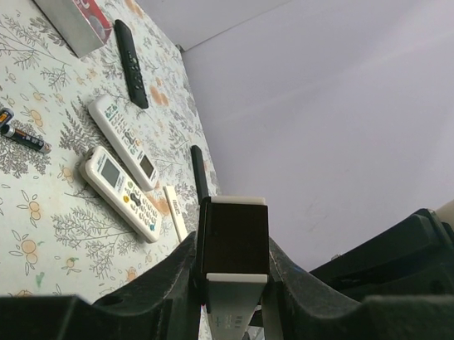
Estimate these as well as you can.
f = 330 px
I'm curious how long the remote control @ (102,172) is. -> 131 mm.
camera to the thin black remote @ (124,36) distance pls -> 536 mm.
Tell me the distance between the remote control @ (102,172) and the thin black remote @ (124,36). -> 313 mm.
